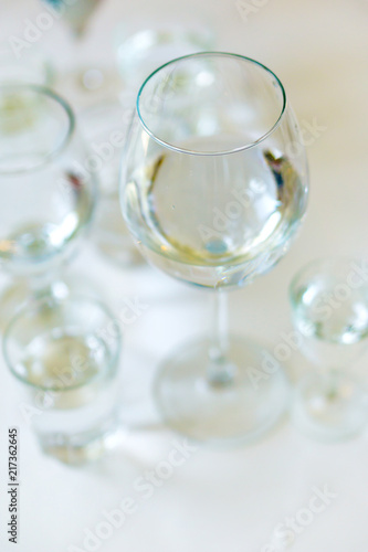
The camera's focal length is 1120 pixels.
**Width across the glass base at pixel (221, 394), please. (Unit: millimetres) No need to be exact.**
approx. 72 millimetres

**The glass rim at pixel (211, 152) — real length, in millimetres? No need to be exact.**
approx. 70 millimetres

**Across, is the stemmed glass at pixel (214, 224) bigger than 60 millimetres? Yes or no?**
yes

**Which of the glass rim at pixel (211, 152) and the glass base at pixel (221, 394) is at the greater distance from the camera?**
the glass base

**How far is the glass base at pixel (221, 394) from the small drinking glass at pixel (67, 375), in millimetres? No need to be exact.**
approx. 85 millimetres

**Give me a length estimate for the small drinking glass at pixel (67, 375). (Unit: millimetres) No need to be exact.**
approx. 86 millimetres

**Okay, and how long is the stemmed glass at pixel (214, 224), in millimetres? No need to be exact.**
approx. 186 millimetres

